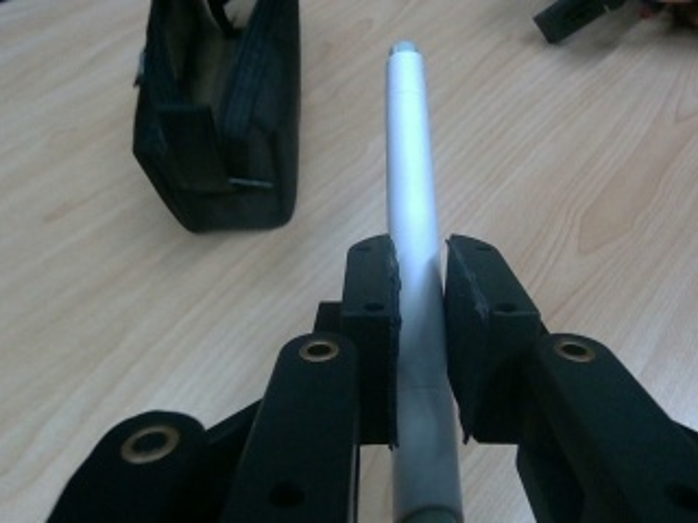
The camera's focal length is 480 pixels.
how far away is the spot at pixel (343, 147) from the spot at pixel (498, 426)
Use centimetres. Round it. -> 22 centimetres
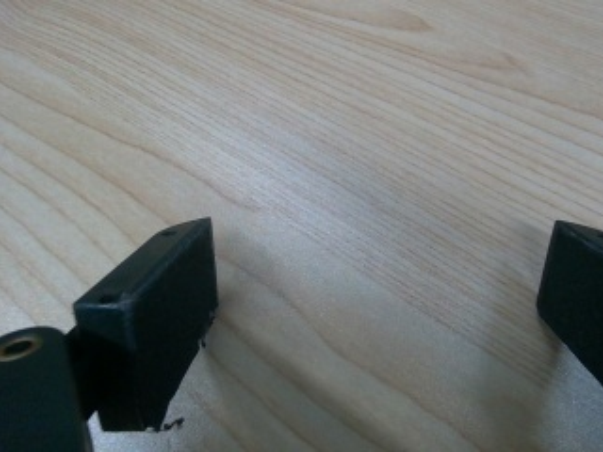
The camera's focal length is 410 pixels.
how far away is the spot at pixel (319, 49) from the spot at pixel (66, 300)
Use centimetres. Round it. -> 11 centimetres
